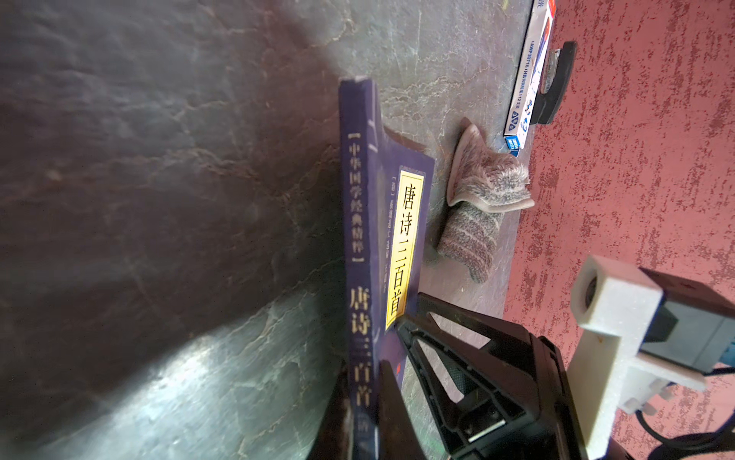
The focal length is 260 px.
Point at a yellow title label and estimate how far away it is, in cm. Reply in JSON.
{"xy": [412, 181], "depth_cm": 14.7}
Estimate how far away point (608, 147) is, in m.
0.450
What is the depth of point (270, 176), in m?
0.101
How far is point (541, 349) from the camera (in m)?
0.177
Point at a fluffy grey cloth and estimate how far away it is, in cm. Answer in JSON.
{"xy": [488, 176], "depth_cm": 20.2}
